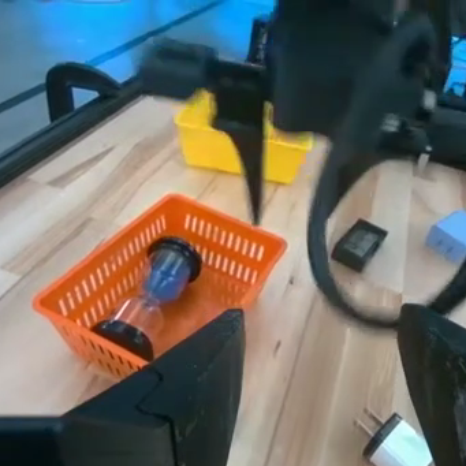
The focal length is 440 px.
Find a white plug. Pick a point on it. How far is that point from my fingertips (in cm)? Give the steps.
Where the fingertips would meet: pixel (328, 327), depth ≈ 11.0 cm
White plug: pixel (395, 451), depth ≈ 26.9 cm
Forward = object depth − fingertip depth = 26.9 − 11.0 = 15.9 cm
Right of the fingertips ≈ 5.6 cm
Down from the fingertips ≈ 10.4 cm
Straight-line distance = √(forward² + right² + down²) = √(15.9² + 5.6² + 10.4²) = 19.8 cm
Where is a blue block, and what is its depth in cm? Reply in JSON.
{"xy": [453, 234], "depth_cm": 46.0}
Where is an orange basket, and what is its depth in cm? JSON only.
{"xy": [239, 250], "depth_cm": 37.2}
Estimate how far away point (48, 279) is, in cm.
35.6
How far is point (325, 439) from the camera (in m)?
0.296
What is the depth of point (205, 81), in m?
0.220
